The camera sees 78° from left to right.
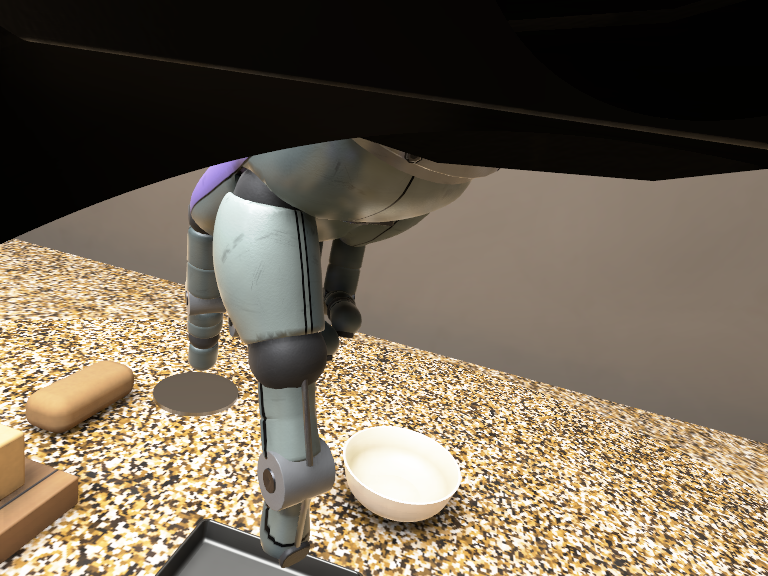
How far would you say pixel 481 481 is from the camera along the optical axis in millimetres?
541

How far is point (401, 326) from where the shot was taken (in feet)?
3.227

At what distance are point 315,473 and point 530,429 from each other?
0.611 meters

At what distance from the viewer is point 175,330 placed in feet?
2.484

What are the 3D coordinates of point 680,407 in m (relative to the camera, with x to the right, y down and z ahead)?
(0.565, 0.228, 0.900)

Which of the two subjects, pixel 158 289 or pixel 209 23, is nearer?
pixel 209 23

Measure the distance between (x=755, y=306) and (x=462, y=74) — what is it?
3.430ft

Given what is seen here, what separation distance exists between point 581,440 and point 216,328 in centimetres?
62.0

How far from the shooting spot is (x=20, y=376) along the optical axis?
0.557 meters

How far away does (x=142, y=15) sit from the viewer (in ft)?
0.085

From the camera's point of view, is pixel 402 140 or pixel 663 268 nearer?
pixel 402 140

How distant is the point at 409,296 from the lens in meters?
0.966

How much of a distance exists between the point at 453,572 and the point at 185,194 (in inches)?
35.58

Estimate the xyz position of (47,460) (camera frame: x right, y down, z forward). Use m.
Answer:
(-0.314, 0.161, 0.440)

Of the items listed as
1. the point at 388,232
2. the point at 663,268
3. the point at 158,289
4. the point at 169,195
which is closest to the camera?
the point at 388,232

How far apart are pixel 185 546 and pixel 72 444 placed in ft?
0.636

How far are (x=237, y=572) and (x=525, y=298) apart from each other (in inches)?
27.67

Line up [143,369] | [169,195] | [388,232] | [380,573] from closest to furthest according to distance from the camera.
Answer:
[388,232], [380,573], [143,369], [169,195]

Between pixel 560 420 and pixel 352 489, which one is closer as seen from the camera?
pixel 352 489

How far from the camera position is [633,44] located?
20 mm

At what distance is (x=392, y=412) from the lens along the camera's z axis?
64.8 centimetres

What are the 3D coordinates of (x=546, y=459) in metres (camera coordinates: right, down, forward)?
(0.211, 0.223, 0.612)

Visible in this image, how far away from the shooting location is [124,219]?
1068mm
